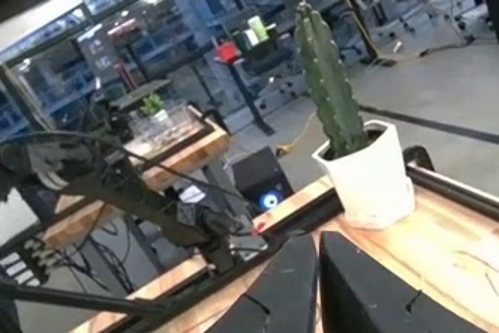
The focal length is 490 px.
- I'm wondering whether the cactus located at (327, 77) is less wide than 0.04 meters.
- No.
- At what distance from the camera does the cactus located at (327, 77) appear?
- 73.6 centimeters.
